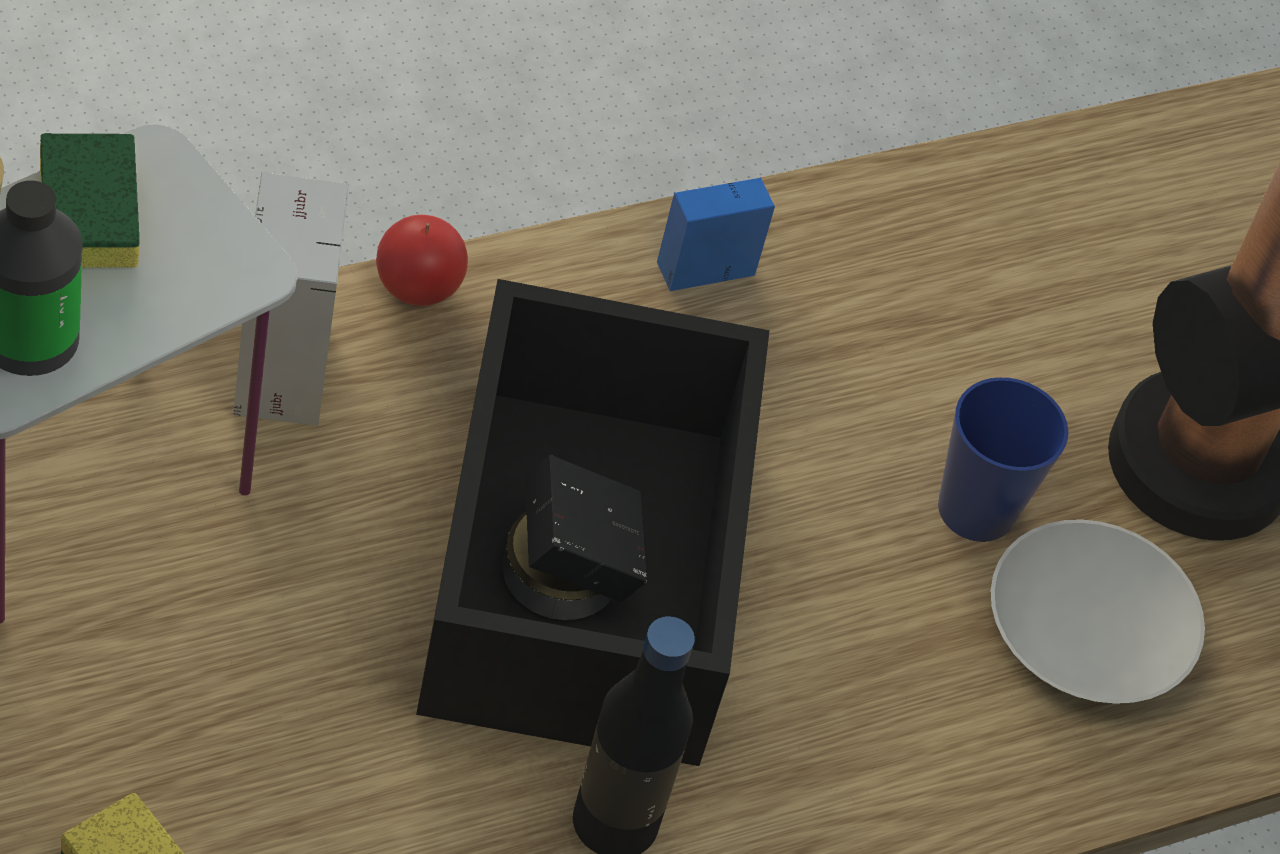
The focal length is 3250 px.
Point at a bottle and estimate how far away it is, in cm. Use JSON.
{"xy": [637, 747], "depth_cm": 209.7}
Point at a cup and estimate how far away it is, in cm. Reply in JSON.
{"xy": [998, 455], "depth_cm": 242.9}
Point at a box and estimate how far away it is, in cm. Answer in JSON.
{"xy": [309, 309], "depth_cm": 227.9}
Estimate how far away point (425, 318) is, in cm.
246.3
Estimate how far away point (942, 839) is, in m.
2.258
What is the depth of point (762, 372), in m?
2.328
